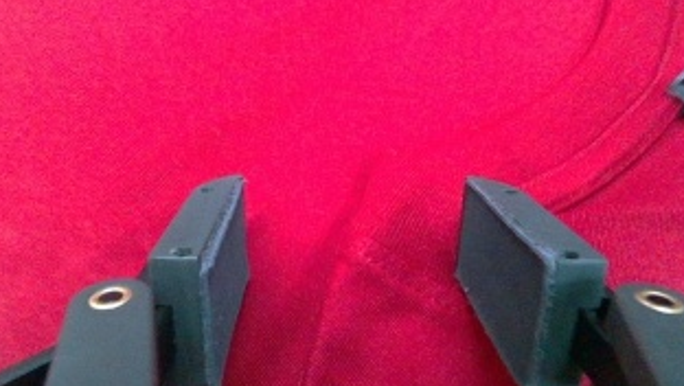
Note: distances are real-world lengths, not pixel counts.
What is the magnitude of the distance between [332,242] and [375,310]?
0.020 metres

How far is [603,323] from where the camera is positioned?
0.223 ft

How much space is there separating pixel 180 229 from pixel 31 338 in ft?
0.232

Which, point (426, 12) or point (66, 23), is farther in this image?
point (426, 12)

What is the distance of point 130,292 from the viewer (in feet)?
0.204

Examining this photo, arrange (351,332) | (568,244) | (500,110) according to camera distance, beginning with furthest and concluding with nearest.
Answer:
(500,110) > (351,332) > (568,244)

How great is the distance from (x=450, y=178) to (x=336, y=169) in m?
0.031

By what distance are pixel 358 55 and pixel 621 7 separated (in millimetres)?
96

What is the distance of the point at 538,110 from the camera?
152 millimetres

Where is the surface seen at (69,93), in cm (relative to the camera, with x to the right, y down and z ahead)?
(-8.1, -3.0, 13.5)

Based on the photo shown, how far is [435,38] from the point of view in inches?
6.42

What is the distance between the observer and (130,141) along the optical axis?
0.136 metres

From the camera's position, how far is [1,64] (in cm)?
13.0

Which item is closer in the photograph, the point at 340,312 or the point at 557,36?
the point at 340,312

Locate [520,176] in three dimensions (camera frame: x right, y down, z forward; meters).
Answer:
(0.047, -0.004, 0.128)

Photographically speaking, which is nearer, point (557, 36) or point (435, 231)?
point (435, 231)

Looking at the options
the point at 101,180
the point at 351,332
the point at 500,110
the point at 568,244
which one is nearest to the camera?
the point at 568,244

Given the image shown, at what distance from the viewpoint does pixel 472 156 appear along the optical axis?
13.4cm

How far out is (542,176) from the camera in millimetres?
128

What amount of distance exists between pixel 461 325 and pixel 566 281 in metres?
0.040

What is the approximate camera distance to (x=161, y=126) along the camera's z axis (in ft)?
0.458

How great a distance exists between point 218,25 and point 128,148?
0.049m

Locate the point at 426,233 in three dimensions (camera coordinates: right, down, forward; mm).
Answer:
(19, 9, 112)
